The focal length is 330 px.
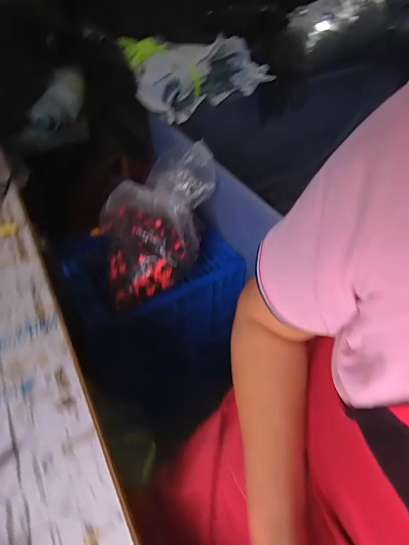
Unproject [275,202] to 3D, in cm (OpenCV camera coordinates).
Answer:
(34.9, -34.5, 160.3)

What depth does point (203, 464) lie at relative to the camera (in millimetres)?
415

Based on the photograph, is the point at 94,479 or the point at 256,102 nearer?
the point at 94,479

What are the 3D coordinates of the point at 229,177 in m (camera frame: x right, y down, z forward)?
(0.060, -0.225, 0.773)

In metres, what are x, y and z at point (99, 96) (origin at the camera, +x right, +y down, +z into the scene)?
(-0.305, -0.513, 0.957)

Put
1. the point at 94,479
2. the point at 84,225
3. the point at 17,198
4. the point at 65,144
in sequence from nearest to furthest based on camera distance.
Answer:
the point at 94,479 < the point at 17,198 < the point at 65,144 < the point at 84,225

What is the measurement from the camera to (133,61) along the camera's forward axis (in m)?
0.937

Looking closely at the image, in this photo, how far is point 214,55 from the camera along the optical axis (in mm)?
1022

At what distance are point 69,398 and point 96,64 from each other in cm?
94.4

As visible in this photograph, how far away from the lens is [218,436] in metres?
0.430

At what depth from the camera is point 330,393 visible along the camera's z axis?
1.007 ft

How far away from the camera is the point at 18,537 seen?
0.342 m

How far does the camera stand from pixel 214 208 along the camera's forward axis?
0.852 meters

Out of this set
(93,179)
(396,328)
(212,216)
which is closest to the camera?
(396,328)

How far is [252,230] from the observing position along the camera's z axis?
777 millimetres

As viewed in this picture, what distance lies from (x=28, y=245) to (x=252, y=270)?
485mm

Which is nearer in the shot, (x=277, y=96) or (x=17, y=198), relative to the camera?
(x=17, y=198)

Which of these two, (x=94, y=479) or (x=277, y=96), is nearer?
(x=94, y=479)

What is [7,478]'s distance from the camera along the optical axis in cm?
37.5

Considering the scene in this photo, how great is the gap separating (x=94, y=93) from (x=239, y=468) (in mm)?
1004

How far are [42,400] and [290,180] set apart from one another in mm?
1423

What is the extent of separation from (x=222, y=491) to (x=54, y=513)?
7.07 inches

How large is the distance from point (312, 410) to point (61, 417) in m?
0.293
